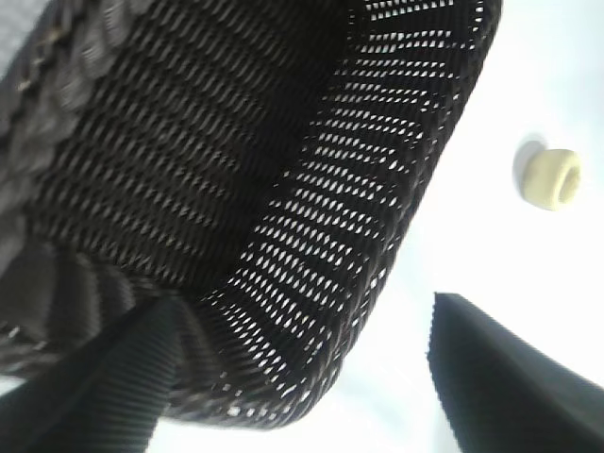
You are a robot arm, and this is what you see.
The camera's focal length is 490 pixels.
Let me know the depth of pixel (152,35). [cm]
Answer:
About 26.8cm.
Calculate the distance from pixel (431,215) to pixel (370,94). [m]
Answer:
About 0.163m.
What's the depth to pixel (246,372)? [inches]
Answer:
About 10.1in.
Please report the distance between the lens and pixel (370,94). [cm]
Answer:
About 32.6cm.
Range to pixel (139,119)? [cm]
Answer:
About 27.2cm.
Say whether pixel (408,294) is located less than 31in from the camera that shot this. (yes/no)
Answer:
Yes.
